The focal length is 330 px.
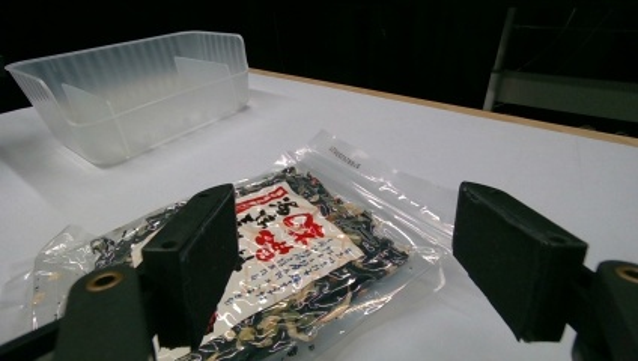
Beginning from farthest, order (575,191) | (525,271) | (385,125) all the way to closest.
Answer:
(385,125) → (575,191) → (525,271)

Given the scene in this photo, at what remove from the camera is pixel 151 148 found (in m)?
0.36

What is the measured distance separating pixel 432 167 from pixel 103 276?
28.8 cm

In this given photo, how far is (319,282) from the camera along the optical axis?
0.604 ft

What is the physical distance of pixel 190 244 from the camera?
68mm

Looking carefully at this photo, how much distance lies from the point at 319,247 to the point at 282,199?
0.182ft

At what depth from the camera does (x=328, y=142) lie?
0.35 metres

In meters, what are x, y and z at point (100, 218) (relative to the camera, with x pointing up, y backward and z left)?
(-0.032, -0.268, 0.180)

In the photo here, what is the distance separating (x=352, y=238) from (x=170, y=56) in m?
0.42

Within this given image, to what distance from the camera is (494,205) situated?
3.28 inches

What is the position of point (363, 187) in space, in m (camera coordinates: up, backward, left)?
(-0.006, -0.287, -0.039)

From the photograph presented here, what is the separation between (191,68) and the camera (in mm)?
465

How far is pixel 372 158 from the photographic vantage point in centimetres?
32.3

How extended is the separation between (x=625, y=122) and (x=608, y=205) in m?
1.92

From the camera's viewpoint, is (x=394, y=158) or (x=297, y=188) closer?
(x=297, y=188)

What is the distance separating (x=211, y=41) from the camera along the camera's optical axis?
0.46 metres

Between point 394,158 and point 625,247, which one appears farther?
point 394,158
